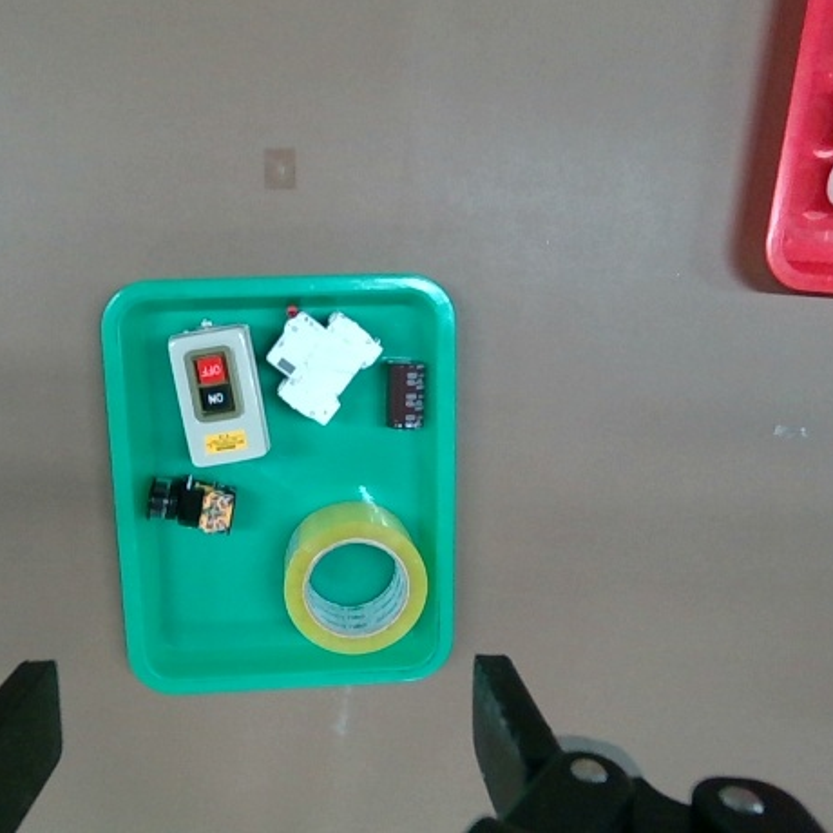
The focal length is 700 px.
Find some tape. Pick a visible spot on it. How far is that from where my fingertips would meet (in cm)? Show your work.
Where the fingertips would meet: at (269, 671), depth ≈ 16.4 cm
Tape: at (350, 629), depth ≈ 55.7 cm
Forward = object depth − fingertip depth = 55.7 − 16.4 = 39.3 cm
Right of the fingertips ≈ 4.0 cm
Down from the fingertips ≈ 11.5 cm
Distance = √(forward² + right² + down²) = √(39.3² + 4.0² + 11.5²) = 41.1 cm
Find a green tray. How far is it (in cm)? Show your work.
Position in the image: (209, 625)
Opposite edges: (276, 277), (294, 687)
Size in the image = √((294 − 276)² + (687 − 277)²) = 410 px
Real size ≈ 33.3 cm
Depth = focal length × real size ÷ size in the image = 700 × 33.3 ÷ 410 = 56.9 cm
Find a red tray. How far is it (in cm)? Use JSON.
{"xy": [824, 248], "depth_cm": 55.6}
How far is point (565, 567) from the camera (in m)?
0.60
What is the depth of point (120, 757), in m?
0.61
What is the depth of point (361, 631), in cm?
55.8
